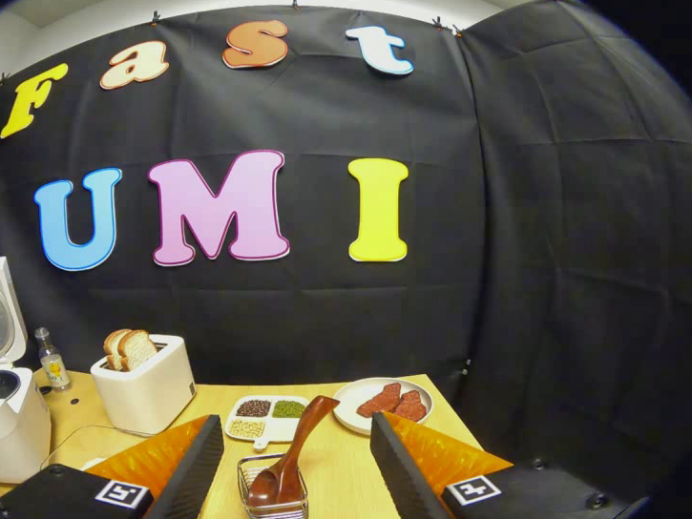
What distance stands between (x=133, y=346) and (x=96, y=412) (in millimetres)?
255

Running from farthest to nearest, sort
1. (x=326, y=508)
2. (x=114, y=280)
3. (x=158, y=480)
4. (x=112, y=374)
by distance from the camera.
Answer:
1. (x=114, y=280)
2. (x=112, y=374)
3. (x=326, y=508)
4. (x=158, y=480)

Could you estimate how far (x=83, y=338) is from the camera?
621 mm

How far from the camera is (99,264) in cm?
63.4

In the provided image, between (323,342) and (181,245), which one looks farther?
(323,342)

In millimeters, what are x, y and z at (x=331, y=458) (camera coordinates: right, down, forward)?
(-8, 368, 402)

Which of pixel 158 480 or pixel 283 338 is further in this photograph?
pixel 283 338

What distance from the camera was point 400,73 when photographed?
80.6 centimetres

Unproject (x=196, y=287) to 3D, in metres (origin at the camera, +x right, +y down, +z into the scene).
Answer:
(-0.380, 0.078, 0.707)

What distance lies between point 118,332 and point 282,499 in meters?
0.46

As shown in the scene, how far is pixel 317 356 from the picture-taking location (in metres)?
0.79

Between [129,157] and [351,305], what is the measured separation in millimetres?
771

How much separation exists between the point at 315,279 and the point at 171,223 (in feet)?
1.34

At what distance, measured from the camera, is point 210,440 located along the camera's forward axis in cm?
10.3

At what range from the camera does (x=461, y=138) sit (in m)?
0.86

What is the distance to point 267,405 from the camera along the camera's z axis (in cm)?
54.9

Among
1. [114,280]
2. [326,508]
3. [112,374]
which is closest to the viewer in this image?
[326,508]

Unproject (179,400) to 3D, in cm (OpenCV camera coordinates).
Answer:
(-33.9, 33.5, 50.5)

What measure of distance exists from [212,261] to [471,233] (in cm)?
75.4

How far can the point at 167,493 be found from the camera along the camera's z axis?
0.05 meters

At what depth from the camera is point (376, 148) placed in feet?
2.61

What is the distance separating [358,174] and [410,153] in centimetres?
18.5
